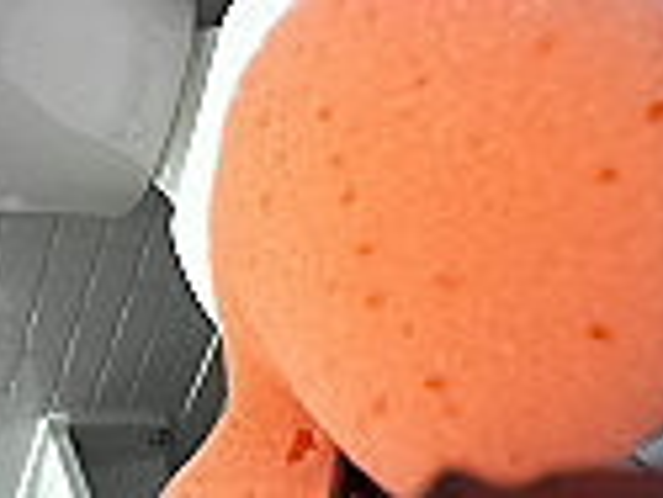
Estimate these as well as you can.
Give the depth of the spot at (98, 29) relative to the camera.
49.2 centimetres
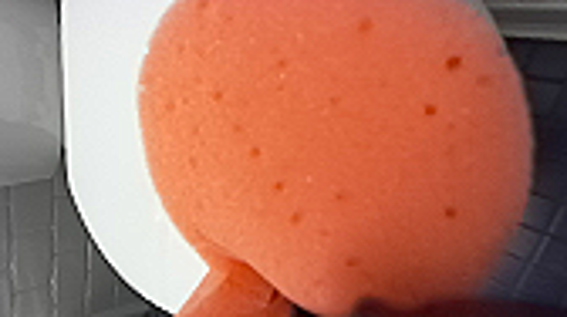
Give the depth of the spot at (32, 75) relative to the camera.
44.7 centimetres
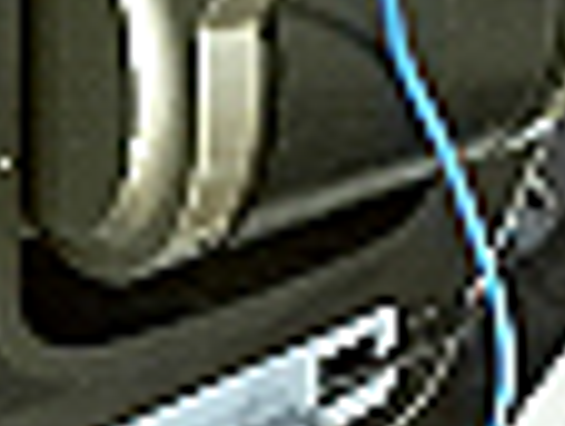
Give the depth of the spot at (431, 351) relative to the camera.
44.1 centimetres
